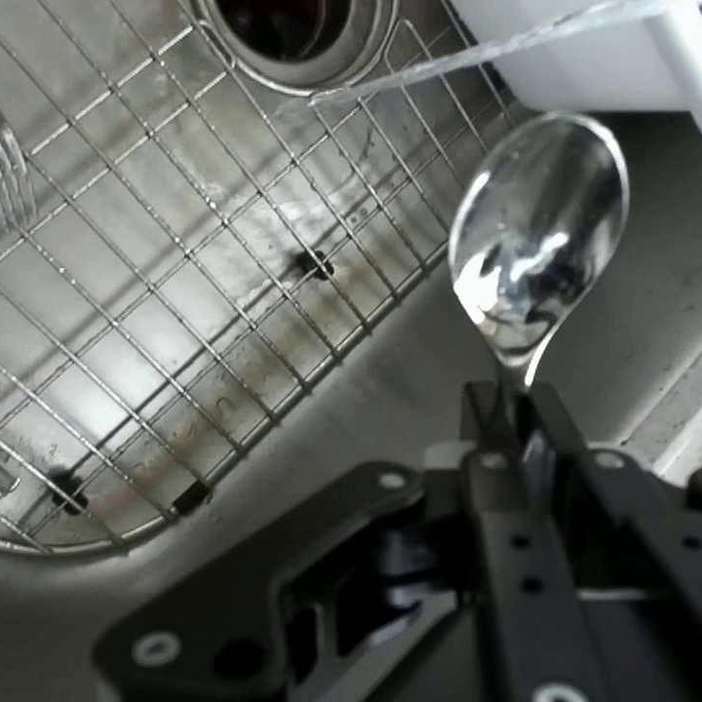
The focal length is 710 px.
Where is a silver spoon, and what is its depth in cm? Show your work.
Position in the image: (541, 214)
Edges: (467, 190), (599, 277)
Apparent size = sqrt((599 - 467)**2 + (277 - 190)**2) = 158 px
Actual size ~ 3.7 cm
Distance = focal length * actual size / apparent size = 710 * 3.7 / 158 = 16.6 cm
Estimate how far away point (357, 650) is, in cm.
11.3
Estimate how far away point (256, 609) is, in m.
0.090
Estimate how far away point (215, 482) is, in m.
0.416
